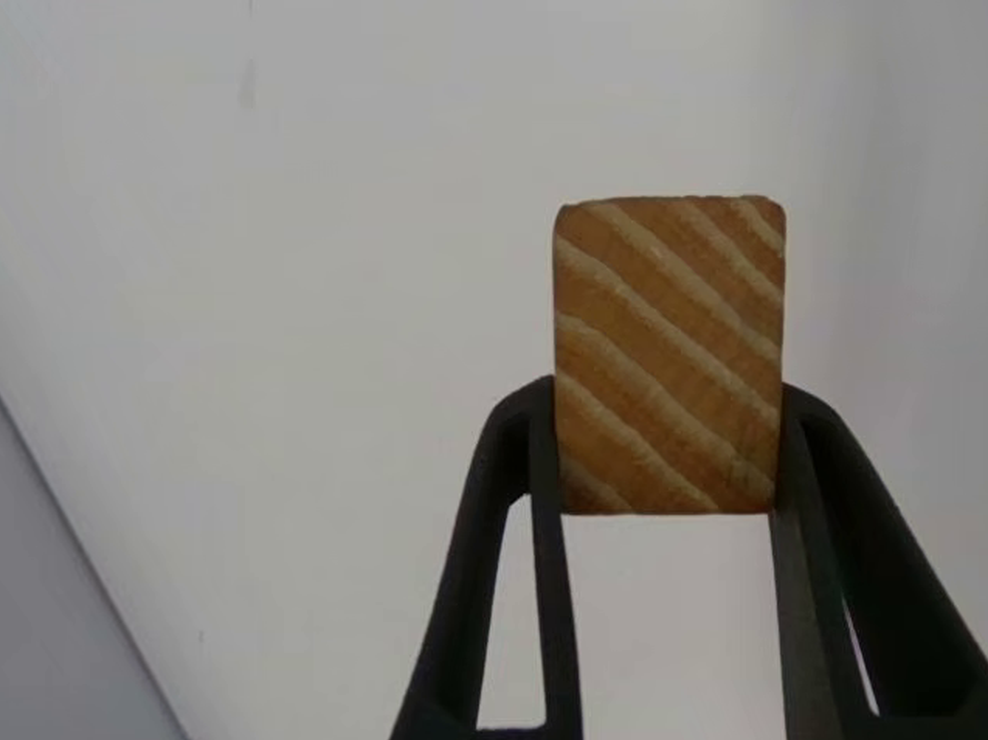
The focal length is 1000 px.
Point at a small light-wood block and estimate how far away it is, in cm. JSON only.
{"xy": [667, 262], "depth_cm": 10.8}
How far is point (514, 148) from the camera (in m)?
0.275
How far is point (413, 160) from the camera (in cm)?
28.6
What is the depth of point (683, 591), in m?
0.368
